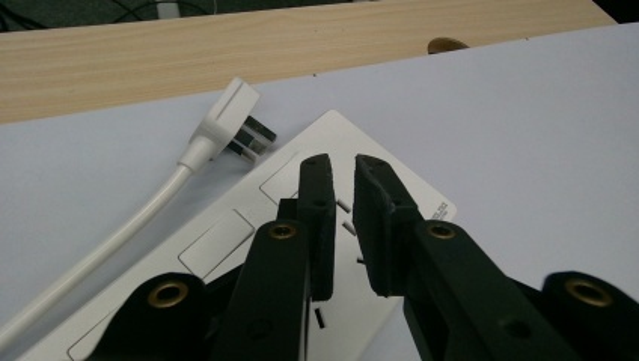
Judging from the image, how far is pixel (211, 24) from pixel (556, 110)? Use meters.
~0.272 m
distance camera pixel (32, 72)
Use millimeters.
I'd say 206 mm.
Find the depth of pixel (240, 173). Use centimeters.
It's 17.6 cm away.
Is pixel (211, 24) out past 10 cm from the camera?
Yes.
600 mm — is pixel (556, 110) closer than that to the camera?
Yes.
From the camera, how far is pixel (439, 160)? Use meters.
Close to 0.201 m.
